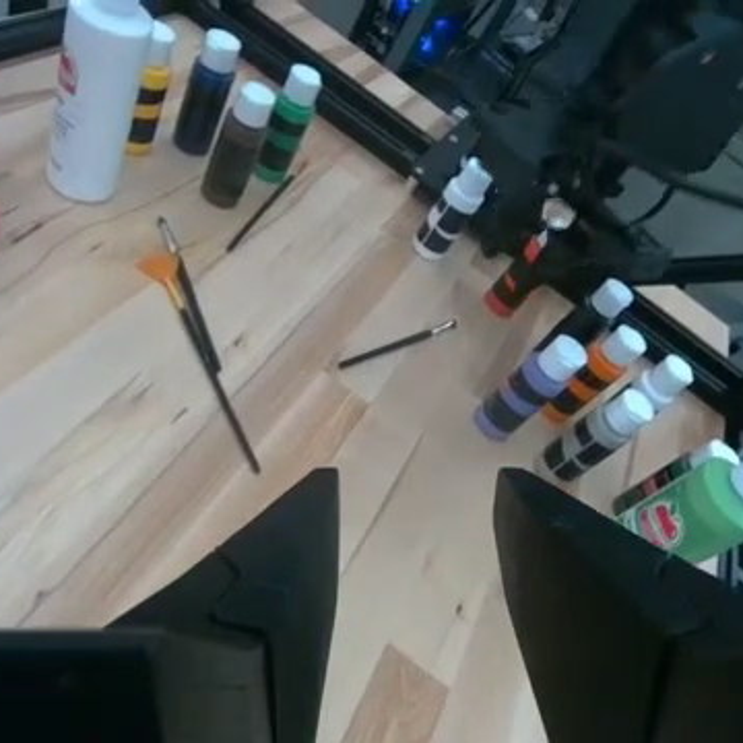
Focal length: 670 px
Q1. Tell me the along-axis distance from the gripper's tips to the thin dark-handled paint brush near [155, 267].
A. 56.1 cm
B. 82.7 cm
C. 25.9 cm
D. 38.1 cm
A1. D

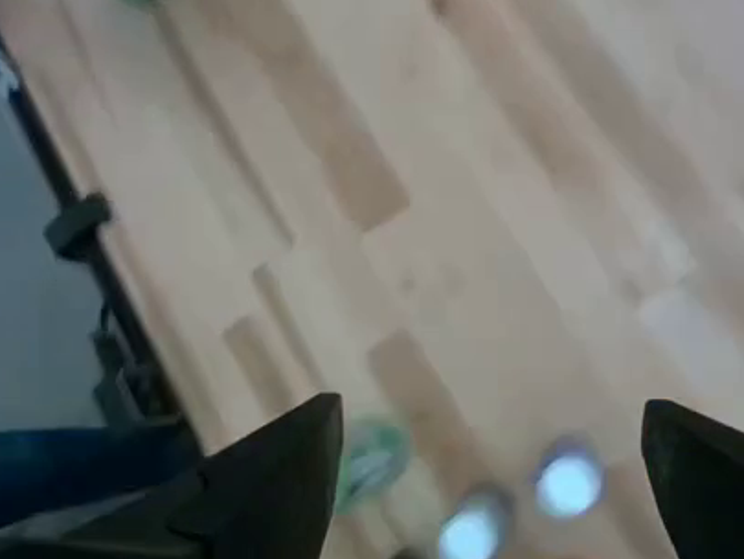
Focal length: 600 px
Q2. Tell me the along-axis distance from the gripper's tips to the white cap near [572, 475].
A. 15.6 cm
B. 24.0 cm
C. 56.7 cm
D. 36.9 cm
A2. A

